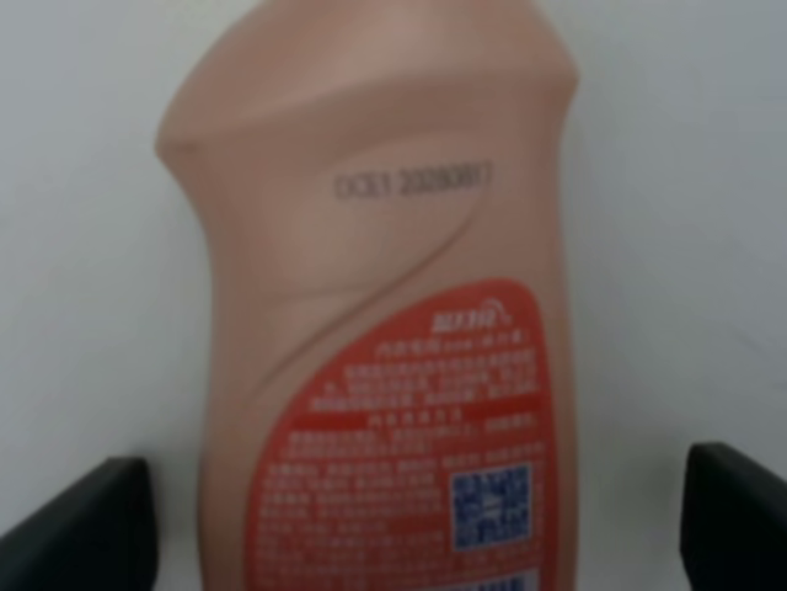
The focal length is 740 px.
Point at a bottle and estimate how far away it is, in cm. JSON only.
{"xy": [362, 150], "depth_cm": 9.0}
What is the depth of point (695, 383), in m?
0.130
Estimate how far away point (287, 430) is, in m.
0.096
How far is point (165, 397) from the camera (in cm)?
12.5
